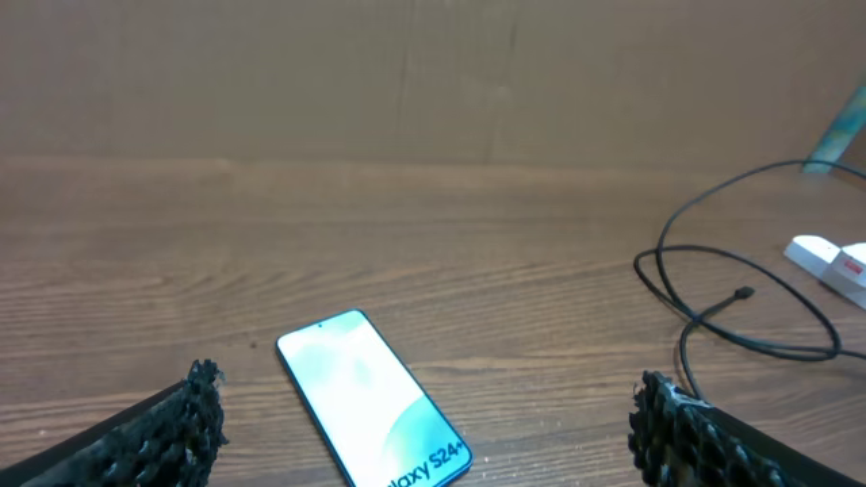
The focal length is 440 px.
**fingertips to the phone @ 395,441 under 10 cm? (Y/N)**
N.

